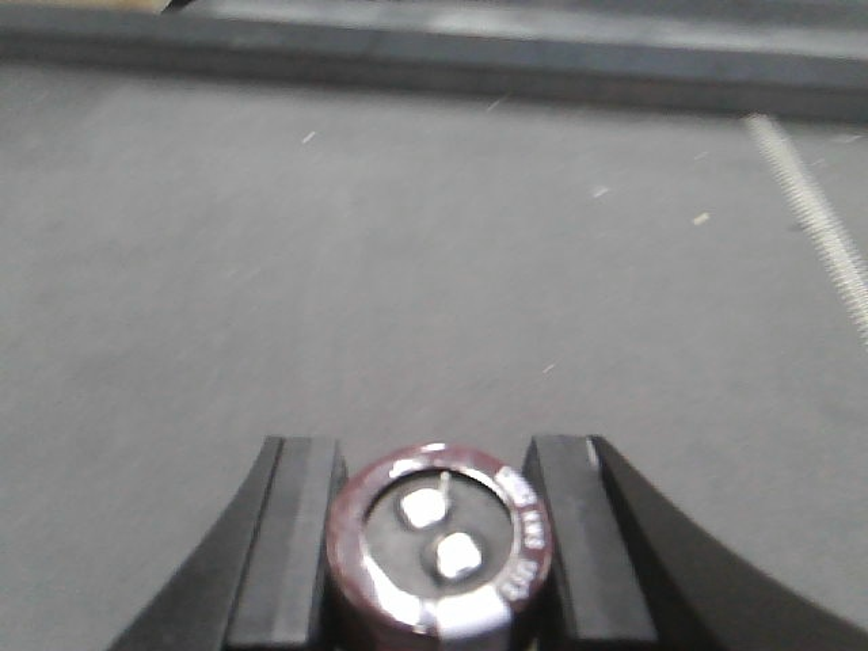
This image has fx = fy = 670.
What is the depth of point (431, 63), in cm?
73.4
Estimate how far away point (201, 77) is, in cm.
77.4
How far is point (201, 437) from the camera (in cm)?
43.1
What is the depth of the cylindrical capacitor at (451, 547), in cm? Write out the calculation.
True size: about 2.8 cm
Opposite edges: (327, 547), (551, 547)
Size in pixels = 551 - 327 = 224 px
Distance from the camera = focal length * true size / size in pixels = 670 * 2.8 / 224 = 8.4 cm
